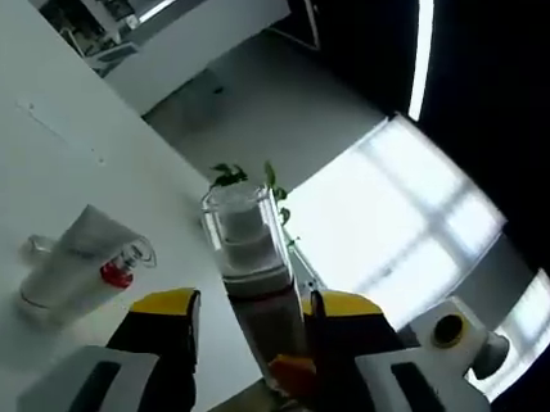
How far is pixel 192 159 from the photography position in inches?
124.30

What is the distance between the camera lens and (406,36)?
205.9 cm

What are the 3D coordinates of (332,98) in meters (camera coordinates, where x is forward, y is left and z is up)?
(2.967, -0.690, 1.248)

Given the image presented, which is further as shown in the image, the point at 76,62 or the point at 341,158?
the point at 341,158

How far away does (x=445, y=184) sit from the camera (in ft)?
7.621

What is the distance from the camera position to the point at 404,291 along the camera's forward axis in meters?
2.132

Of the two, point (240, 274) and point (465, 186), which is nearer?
point (240, 274)

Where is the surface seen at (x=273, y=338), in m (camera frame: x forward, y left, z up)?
(0.110, 0.000, -0.059)

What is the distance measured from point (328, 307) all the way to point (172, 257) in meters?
0.625

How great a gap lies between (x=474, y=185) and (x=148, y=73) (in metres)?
3.659

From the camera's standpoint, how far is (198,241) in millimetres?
894

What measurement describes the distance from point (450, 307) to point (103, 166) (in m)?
0.705

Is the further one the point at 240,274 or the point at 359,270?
the point at 359,270

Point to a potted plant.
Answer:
(225,176)

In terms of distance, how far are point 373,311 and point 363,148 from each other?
2856mm

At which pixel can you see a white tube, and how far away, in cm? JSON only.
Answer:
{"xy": [79, 261], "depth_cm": 18.4}

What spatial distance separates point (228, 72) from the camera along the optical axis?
3.549 m

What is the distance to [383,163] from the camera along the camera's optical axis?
2.598 m

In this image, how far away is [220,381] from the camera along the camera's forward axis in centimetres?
44.8
